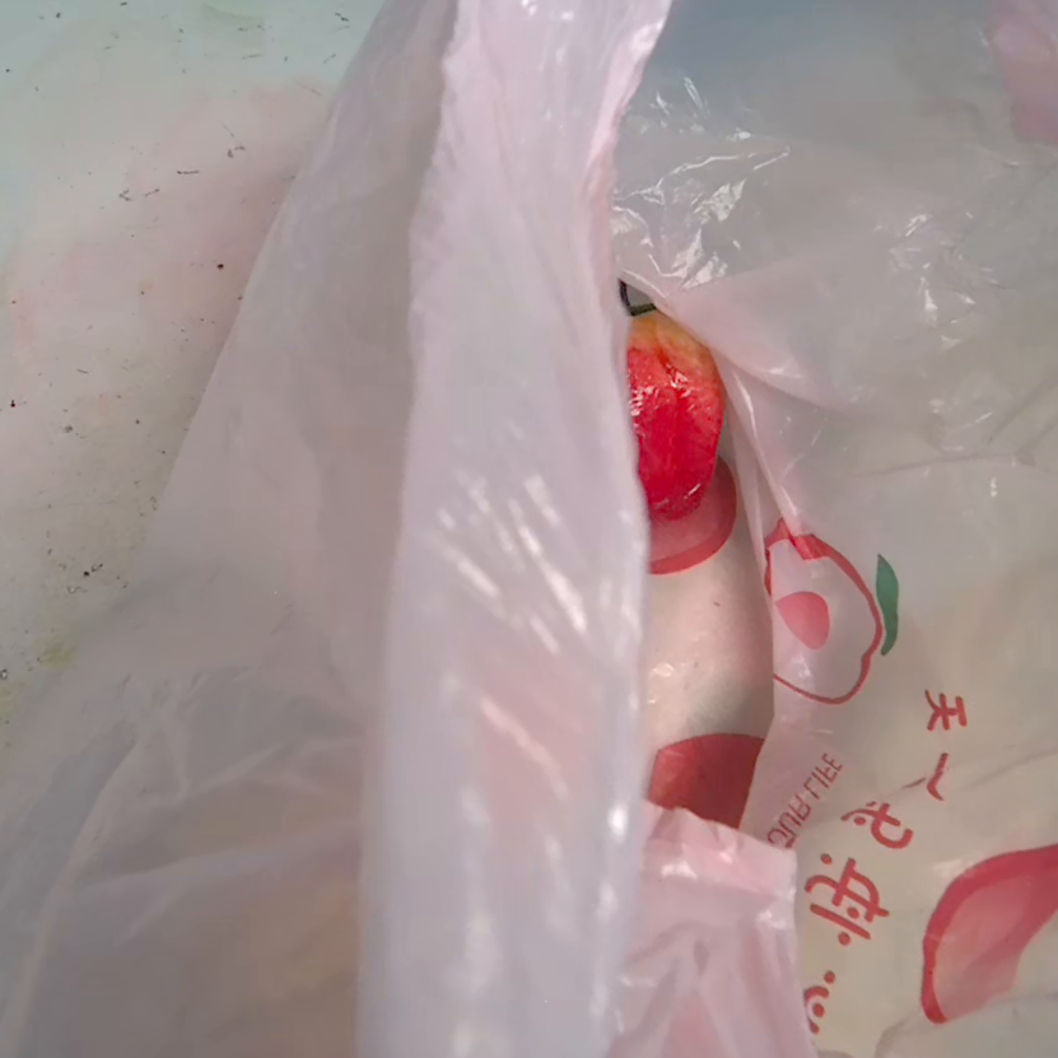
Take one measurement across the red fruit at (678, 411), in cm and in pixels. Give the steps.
Real size ≈ 6.6 cm
Opposite edges: (666, 315), (691, 512)
Size in pixels = √((691 - 666)² + (512 - 315)²) = 199 px
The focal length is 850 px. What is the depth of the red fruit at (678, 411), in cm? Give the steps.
Distance = focal length · real size / size in pixels = 850 · 6.6 / 199 = 28.2 cm
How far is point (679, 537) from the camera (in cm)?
30.9
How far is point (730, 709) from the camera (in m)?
0.29
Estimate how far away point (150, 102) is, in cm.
43.4
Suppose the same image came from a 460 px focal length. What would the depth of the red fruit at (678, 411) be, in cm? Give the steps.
Distance = focal length · real size / size in pixels = 460 · 6.6 / 199 = 15.3 cm
